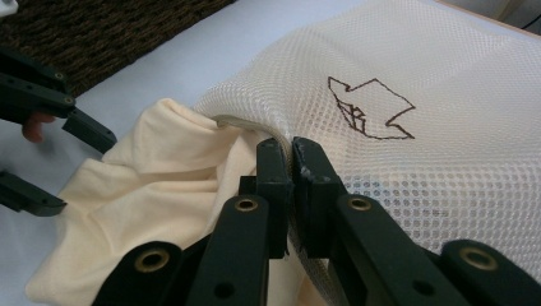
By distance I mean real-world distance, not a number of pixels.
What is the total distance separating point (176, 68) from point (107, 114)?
87mm

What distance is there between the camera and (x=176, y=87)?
0.956ft

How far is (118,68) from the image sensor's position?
0.310 metres

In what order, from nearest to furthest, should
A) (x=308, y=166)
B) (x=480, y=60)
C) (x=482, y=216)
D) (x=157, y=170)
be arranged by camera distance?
(x=308, y=166)
(x=482, y=216)
(x=157, y=170)
(x=480, y=60)

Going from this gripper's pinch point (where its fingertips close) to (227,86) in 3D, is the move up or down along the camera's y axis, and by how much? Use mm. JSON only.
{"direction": "up", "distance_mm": 48}

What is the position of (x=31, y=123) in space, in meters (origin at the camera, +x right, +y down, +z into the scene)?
(-0.196, -0.025, 0.226)

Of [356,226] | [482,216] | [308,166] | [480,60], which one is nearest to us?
[356,226]

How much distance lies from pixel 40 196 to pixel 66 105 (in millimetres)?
75

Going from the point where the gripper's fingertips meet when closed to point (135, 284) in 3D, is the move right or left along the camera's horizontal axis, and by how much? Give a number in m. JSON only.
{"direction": "left", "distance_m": 0.034}

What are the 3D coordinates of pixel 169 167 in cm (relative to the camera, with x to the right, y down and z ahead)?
(-6.9, 1.0, 19.1)

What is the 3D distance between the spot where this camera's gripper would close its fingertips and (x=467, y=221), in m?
0.102

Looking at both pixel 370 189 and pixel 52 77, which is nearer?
pixel 370 189

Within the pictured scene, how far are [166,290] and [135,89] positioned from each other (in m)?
0.289

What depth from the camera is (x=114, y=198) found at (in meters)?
0.208

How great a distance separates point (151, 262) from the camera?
0.060 metres

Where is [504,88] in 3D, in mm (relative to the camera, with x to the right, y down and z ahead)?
(210, -58, 245)

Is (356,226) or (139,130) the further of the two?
(139,130)

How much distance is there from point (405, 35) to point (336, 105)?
0.516 ft

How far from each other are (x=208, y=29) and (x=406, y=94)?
0.241 meters

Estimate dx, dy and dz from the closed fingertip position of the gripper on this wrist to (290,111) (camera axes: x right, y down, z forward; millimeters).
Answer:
(4, -33, 54)

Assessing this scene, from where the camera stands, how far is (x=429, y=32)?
0.939 ft

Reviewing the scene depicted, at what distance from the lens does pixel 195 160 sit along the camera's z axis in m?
0.187

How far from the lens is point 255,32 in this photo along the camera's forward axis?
328mm

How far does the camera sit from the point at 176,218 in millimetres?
192

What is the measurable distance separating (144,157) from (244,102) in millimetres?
95

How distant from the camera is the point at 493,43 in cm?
27.6

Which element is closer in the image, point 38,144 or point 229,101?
point 229,101
